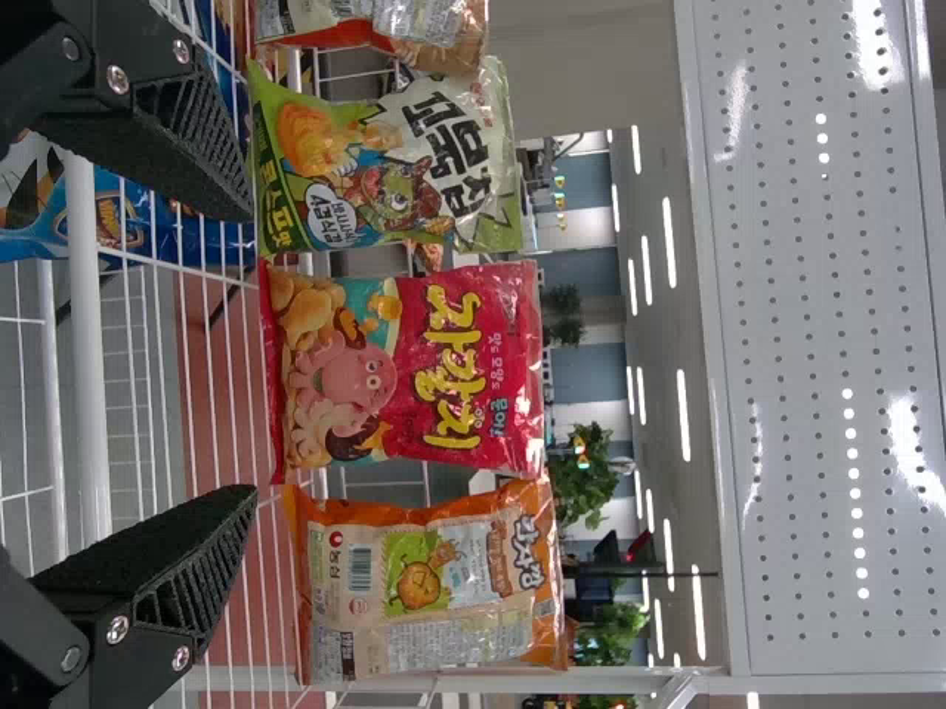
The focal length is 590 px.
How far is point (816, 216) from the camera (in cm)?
46.0
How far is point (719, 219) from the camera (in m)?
0.469
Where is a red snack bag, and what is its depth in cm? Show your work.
Pixel: (389, 368)
Edge pixels: (268, 371), (540, 366)
Apparent size = sqrt((540 - 268)^2 + (371 - 366)^2) = 272 px
True size: about 21.3 cm
Depth = focal length * true size / apparent size = 590 * 21.3 / 272 = 46.2 cm
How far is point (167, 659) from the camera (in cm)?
11.5
